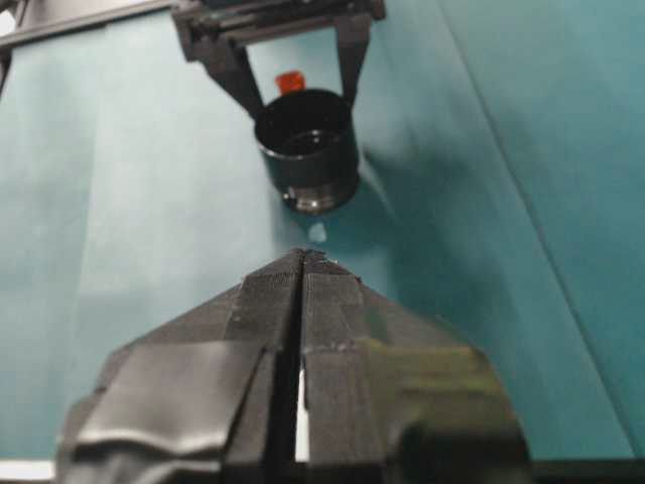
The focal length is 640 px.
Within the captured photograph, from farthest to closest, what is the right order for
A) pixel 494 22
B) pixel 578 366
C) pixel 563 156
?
pixel 494 22 > pixel 563 156 > pixel 578 366

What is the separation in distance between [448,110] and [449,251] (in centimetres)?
14.9

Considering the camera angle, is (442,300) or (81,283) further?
(81,283)

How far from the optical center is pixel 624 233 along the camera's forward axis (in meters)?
0.428

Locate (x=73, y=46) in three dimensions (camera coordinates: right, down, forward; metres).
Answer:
(-0.290, -0.248, 0.690)

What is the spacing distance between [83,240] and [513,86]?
1.247ft

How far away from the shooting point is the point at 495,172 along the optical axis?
0.479m

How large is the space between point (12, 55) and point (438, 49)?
475mm

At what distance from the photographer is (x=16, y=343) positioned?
456mm

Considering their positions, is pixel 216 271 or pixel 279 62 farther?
pixel 279 62

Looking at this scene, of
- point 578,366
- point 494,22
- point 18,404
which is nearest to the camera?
point 578,366

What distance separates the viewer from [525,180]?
1.541 ft

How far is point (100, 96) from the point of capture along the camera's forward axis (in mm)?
624

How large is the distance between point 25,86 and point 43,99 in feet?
0.132

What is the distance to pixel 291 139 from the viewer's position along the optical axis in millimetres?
501

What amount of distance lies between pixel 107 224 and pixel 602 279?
0.378 meters

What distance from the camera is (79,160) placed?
22.43 inches

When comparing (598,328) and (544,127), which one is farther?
(544,127)

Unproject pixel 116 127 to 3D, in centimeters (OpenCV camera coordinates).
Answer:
(-20.6, -13.5, 58.9)

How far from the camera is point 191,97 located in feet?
1.958

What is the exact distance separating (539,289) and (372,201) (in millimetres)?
143

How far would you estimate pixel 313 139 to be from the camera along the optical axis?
19.84 inches

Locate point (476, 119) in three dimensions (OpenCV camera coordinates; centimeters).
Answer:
(11.6, -12.5, 51.7)
